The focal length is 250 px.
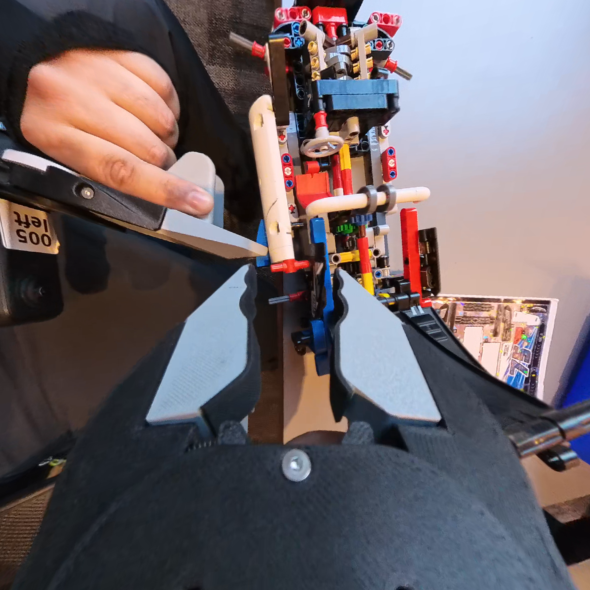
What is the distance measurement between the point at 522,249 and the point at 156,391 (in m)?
0.330

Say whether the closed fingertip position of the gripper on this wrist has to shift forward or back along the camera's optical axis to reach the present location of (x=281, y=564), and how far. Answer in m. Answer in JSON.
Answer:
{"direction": "back", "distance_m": 0.115}

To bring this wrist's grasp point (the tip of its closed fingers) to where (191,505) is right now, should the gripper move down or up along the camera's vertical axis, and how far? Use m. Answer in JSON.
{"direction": "down", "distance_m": 0.052}

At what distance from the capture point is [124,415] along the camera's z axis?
0.062m

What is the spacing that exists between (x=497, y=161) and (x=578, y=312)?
0.197 metres

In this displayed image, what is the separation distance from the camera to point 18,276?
0.157 m

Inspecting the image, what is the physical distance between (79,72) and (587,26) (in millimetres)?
421

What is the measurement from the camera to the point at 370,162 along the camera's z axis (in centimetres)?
17.2

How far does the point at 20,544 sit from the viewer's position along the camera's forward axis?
207mm

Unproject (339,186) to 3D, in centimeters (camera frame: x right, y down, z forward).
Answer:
(2.8, -6.9, 15.7)

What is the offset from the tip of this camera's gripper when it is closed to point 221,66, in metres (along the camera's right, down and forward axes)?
(-0.225, -0.687, 0.606)

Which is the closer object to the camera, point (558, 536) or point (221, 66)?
point (558, 536)

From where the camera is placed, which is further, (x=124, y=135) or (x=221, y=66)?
(x=221, y=66)

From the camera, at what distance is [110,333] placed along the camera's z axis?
27.6 centimetres

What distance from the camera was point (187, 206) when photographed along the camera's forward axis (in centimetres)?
14.8

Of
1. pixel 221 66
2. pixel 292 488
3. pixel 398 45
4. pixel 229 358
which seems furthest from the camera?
pixel 221 66

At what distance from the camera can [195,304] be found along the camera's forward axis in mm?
307

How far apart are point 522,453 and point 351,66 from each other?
20.9 cm

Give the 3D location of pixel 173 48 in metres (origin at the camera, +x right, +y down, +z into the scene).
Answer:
(-0.164, -0.332, 0.334)

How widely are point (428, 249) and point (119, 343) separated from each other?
0.319m

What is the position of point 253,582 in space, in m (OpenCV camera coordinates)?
(-0.006, 0.043, 0.037)

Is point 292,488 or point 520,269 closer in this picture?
point 292,488

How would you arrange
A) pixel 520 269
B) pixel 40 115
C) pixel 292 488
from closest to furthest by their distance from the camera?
pixel 292 488
pixel 40 115
pixel 520 269

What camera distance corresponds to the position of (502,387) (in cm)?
11.2

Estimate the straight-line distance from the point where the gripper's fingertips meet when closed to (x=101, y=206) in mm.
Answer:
109

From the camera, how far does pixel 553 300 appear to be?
265 millimetres

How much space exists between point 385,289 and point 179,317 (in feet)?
0.806
